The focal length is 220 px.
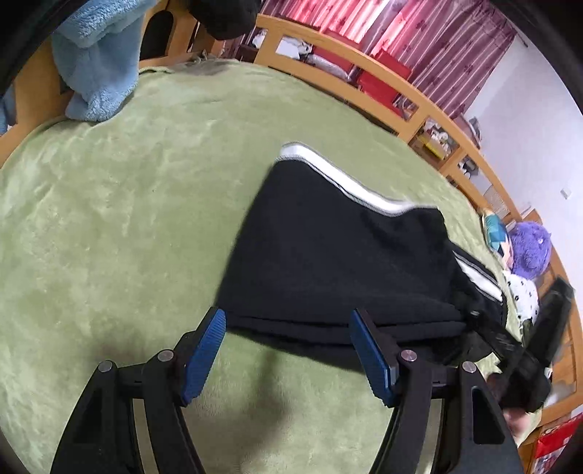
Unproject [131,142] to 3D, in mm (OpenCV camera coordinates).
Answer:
(-247, -175, 259)

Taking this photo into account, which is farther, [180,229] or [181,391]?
[180,229]

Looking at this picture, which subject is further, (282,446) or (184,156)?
(184,156)

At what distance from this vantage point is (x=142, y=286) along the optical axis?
0.173 metres

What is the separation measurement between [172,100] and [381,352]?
56.3 centimetres

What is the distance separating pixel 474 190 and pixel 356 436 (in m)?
1.264

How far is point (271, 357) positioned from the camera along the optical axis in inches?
7.42

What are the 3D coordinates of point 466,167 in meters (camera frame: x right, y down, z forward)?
(1.742, -0.846, 1.562)

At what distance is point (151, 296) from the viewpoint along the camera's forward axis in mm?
173

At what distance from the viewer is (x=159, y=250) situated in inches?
7.84

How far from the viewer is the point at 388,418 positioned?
191mm

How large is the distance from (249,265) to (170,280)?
7.7 cm

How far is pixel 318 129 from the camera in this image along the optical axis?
51.5cm

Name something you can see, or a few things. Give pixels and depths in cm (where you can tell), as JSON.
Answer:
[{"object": "pants", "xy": [328, 263]}, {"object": "towel", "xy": [98, 61]}, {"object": "blanket", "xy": [109, 218], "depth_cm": 18.9}]

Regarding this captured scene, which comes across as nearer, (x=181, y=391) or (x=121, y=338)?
(x=181, y=391)

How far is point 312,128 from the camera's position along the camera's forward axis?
1.649 feet

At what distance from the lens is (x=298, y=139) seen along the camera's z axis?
440 millimetres

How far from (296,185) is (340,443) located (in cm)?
29.6
